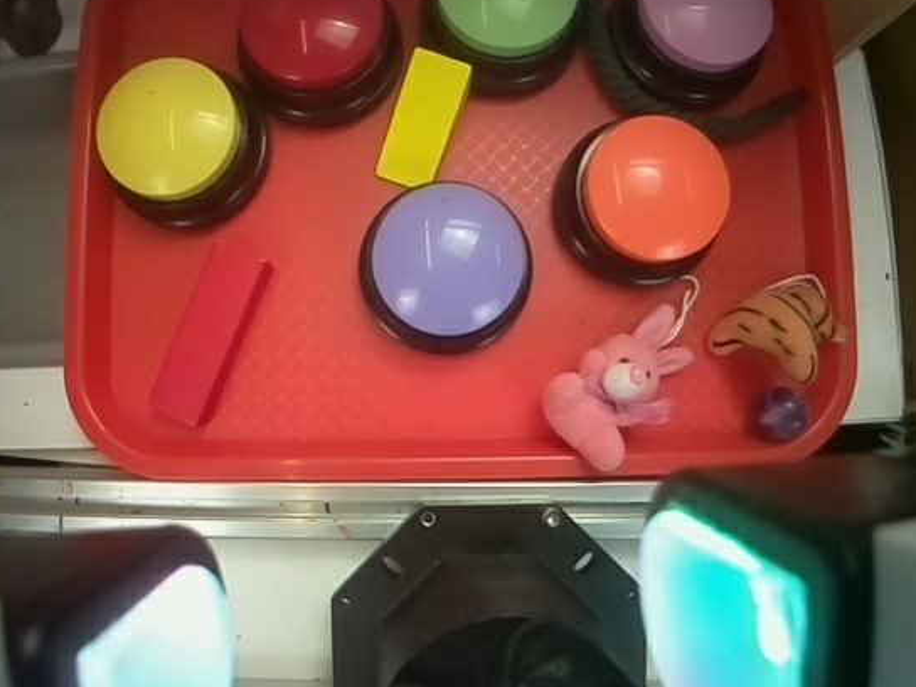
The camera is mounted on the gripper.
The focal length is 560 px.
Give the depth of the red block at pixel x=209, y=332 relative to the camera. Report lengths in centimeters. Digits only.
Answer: 28.2
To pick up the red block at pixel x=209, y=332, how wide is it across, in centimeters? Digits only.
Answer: 3.2
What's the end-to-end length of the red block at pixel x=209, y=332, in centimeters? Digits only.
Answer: 9.5
